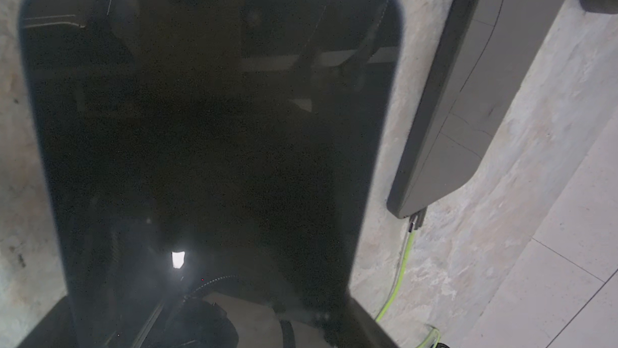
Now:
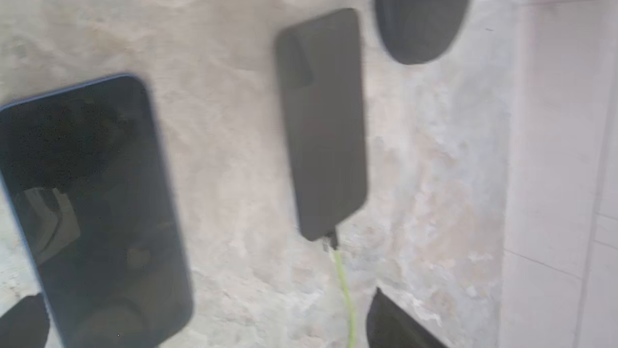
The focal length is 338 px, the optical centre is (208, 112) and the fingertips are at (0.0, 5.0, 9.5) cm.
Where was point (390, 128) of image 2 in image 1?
[525, 94]
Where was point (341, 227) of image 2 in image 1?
[431, 206]
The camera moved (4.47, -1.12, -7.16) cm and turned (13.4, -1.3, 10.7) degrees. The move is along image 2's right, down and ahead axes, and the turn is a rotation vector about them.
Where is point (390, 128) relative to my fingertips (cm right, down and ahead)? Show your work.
Match in image 1: (525, 94)
Lens distortion: small
Without the rotation = (525, 94) rotated by (-13.4, 1.3, -10.7) degrees = (536, 113)
Shift in x = 536 − 390 = 146 px
Pixels from centre = 536 − 208 = 328 px
Depth = (focal length × move right − pixels from centre × move ahead) / shift = (338 × 4.47 − 328 × (-7.16)) / 146 = (1510.86 − (-2348.48)) / 146 = 3859.34 / 146 = 26.4 cm
Right of the camera = (x − centre x) × depth / focal length = (390 − 208) × 26.4 / 338 = 14.2 cm
Down from the camera = (y − centre y) × depth / focal length = (128 − 112) × 26.4 / 338 = 1.2 cm
From the fingertips = (right, down, depth) − fingertips = (14.2, 1.2, 26.4) − (0.0, 5.0, 9.5) = (14.2, -3.8, 16.9) cm
Is that point where the fingertips would close? no
